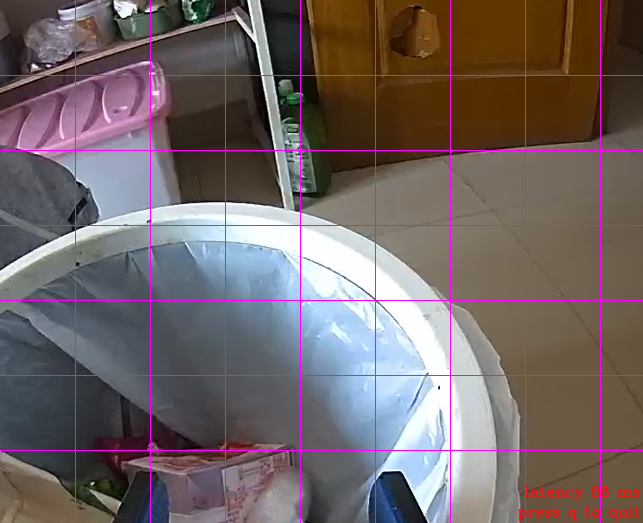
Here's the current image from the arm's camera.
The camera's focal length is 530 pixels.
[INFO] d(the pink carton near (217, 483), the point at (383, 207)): 0.961 meters
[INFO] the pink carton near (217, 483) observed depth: 0.215 meters
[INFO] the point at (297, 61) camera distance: 1.132 meters
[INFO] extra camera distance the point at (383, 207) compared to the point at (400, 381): 0.945 meters
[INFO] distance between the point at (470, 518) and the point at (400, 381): 0.073 meters
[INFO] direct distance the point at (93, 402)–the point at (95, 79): 1.027 meters
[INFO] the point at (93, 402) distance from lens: 0.267 meters
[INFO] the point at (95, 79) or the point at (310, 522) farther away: the point at (95, 79)
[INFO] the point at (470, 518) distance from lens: 0.120 meters
